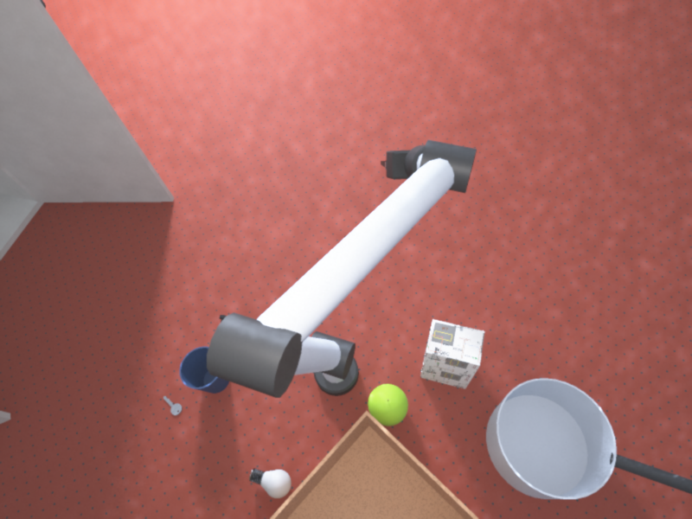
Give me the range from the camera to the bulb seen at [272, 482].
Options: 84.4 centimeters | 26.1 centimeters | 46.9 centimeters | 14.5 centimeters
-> 84.4 centimeters
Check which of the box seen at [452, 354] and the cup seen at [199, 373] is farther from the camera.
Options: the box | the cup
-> the cup
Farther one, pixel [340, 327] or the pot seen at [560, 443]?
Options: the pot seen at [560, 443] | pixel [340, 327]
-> pixel [340, 327]
